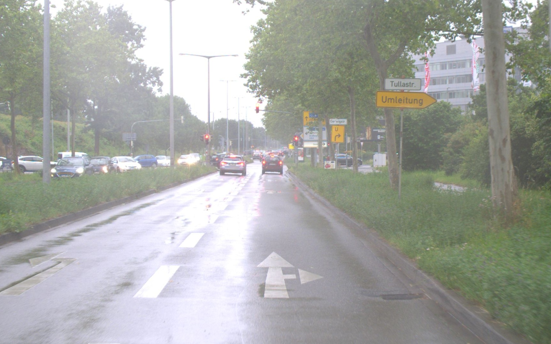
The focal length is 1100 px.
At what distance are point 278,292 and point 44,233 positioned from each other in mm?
9262

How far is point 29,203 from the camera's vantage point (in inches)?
794

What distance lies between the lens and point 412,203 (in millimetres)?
21398

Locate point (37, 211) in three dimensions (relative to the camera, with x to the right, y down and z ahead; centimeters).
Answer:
(-450, 73, 2084)

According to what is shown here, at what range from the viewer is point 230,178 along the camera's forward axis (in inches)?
3085

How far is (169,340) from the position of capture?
346 inches

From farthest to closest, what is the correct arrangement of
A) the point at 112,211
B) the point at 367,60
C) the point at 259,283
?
1. the point at 367,60
2. the point at 112,211
3. the point at 259,283

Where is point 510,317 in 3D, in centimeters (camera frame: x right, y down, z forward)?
(184, 114, 864)

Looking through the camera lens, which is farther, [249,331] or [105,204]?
[105,204]

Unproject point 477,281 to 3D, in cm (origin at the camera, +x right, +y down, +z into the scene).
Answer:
(187, 101, 1018)

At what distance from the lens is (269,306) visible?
36.0 feet

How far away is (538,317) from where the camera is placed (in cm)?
775

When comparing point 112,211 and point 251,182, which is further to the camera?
point 251,182

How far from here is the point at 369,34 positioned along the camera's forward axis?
3322cm

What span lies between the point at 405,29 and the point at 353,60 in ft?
22.8

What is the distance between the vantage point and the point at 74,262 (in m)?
14.9

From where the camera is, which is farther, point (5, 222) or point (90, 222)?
point (90, 222)

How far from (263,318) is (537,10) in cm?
378

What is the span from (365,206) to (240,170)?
55596 millimetres

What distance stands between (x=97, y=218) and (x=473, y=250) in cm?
1319

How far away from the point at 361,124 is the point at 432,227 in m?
31.4

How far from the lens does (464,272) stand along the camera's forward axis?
36.0ft

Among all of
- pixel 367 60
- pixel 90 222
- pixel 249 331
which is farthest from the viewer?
pixel 367 60
